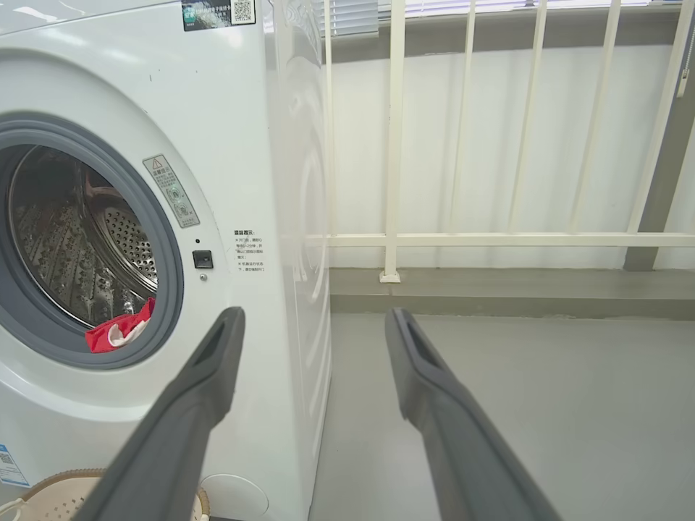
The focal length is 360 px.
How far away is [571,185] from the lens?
1.312 meters

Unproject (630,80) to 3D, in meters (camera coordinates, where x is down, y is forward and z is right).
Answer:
(-0.567, 1.234, 0.891)

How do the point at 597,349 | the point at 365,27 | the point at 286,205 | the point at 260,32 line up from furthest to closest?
1. the point at 365,27
2. the point at 597,349
3. the point at 286,205
4. the point at 260,32

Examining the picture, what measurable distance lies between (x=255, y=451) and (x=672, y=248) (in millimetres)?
1656

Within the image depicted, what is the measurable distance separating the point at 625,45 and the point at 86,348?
1.639 metres

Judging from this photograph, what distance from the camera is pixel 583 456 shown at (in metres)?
0.712

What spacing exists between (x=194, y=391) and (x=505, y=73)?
1.445m

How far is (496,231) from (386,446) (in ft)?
3.133

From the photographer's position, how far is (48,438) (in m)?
0.490

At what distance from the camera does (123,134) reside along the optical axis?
357 mm

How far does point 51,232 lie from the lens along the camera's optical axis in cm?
65.4

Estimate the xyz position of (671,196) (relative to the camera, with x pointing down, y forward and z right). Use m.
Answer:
(-0.210, 1.283, 1.067)

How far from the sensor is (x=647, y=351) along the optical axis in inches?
41.69

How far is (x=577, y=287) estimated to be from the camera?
1309mm

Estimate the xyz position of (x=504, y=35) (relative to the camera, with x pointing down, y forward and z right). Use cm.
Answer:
(-71.0, 122.2, 49.2)

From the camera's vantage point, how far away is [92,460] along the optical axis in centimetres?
49.9

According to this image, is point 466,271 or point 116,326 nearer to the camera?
point 116,326

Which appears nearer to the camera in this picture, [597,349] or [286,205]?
[286,205]

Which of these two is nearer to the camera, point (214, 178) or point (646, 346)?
point (214, 178)

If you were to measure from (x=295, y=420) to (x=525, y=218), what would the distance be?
1.200 metres

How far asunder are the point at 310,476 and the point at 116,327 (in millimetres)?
388

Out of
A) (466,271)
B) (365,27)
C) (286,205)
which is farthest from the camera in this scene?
(466,271)

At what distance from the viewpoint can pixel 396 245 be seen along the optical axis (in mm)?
1376
